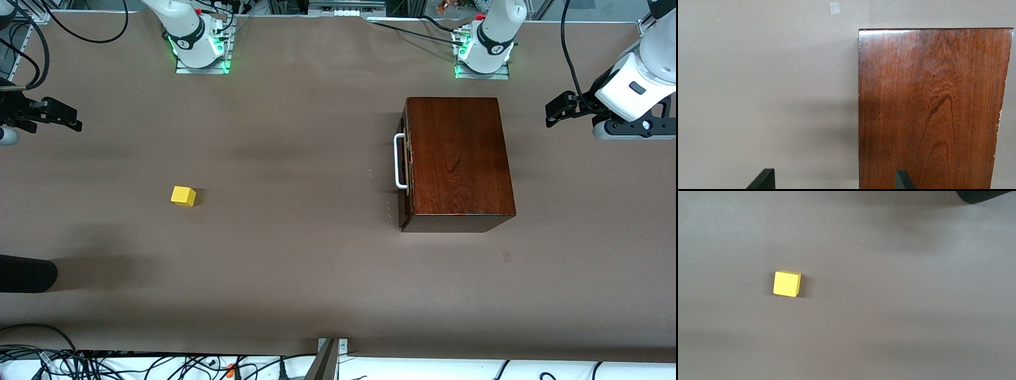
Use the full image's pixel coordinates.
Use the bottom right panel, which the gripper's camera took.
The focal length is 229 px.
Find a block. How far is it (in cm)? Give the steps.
Position in the image: (787, 283)
Opposite edges: (774, 282), (799, 285)
Size in the image = sqrt((799 - 774)^2 + (285 - 282)^2) = 25 px
Actual size: about 5.6 cm
Distance = focal length * actual size / size in the image = 229 * 5.6 / 25 = 51.3 cm
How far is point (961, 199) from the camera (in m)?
0.49
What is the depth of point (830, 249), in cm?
52.2
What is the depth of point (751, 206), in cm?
50.2
